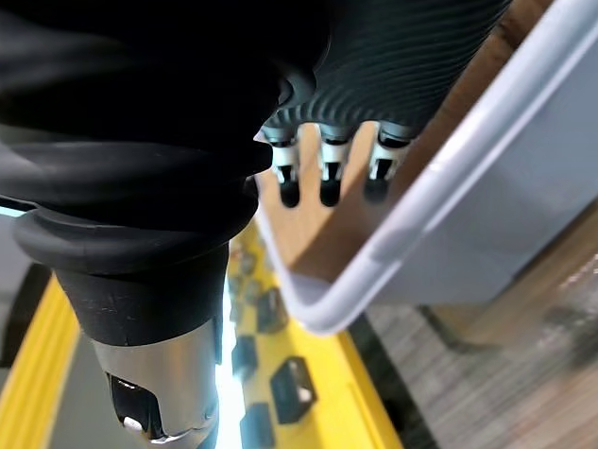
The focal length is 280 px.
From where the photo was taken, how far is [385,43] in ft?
0.248

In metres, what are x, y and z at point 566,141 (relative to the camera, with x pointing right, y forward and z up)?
(0.279, 0.308, 0.087)

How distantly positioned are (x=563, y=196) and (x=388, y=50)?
434 mm

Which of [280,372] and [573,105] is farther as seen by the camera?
[280,372]

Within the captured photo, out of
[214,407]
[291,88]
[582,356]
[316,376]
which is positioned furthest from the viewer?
[316,376]

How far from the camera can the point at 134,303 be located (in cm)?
6.4

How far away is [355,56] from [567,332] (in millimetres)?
628

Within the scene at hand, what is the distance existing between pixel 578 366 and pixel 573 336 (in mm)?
45

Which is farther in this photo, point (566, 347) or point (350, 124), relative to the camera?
point (566, 347)

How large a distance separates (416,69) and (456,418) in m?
0.714

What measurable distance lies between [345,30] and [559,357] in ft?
2.117

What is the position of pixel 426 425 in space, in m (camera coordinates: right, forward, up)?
(0.275, 0.607, -0.433)

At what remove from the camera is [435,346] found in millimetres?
638

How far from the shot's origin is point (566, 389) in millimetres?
459

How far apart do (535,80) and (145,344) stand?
276 mm

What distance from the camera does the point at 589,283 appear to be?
46.8 centimetres

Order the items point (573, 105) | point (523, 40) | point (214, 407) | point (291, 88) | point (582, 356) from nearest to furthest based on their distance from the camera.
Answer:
point (291, 88) → point (214, 407) → point (523, 40) → point (573, 105) → point (582, 356)

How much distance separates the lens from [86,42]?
39 mm

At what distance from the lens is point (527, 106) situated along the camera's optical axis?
218 millimetres

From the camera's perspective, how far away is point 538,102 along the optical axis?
0.219m

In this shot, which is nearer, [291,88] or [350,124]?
[291,88]

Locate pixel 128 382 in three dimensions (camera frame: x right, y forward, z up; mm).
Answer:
(-46, 74, -42)

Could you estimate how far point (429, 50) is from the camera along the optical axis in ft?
0.261
